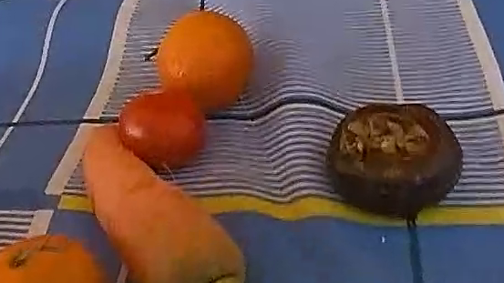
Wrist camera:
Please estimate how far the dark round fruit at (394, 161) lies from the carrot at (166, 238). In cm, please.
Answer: 7.1 cm.
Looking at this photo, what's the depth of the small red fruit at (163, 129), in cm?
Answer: 19.4 cm.
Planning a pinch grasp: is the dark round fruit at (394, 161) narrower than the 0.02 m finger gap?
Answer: Nope.
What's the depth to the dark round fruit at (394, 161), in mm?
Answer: 163 mm.
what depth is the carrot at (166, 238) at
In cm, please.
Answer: 15.0 cm.
